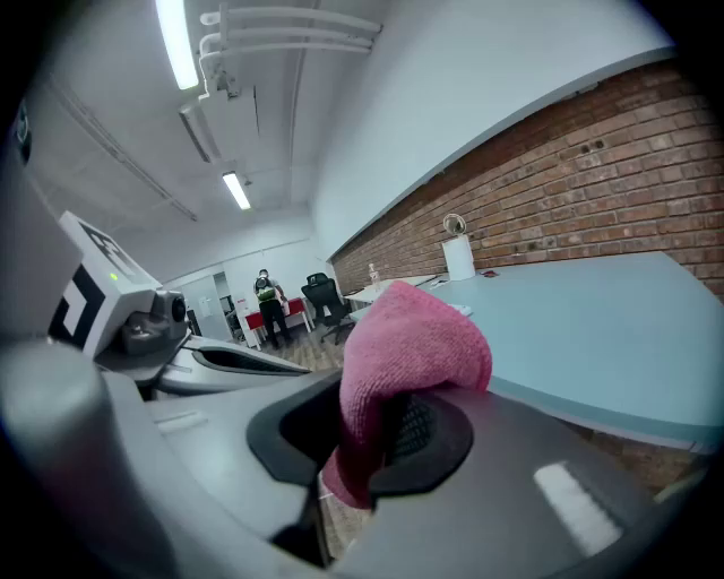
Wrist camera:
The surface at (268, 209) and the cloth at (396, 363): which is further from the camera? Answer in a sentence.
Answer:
Between the surface at (268, 209) and the cloth at (396, 363), the more distant from the lens is the surface at (268, 209).
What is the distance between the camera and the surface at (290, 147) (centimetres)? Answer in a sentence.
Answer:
The distance between the lens and the surface at (290, 147) is 228.5 cm.
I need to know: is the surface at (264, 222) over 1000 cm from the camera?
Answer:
No.
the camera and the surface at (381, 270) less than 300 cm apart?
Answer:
Yes.
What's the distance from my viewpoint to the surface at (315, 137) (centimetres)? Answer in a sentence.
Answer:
Looking through the camera, the surface at (315, 137) is about 219.2 cm away.
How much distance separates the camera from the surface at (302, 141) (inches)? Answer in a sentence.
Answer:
The surface at (302, 141) lies at roughly 87.0 in from the camera.
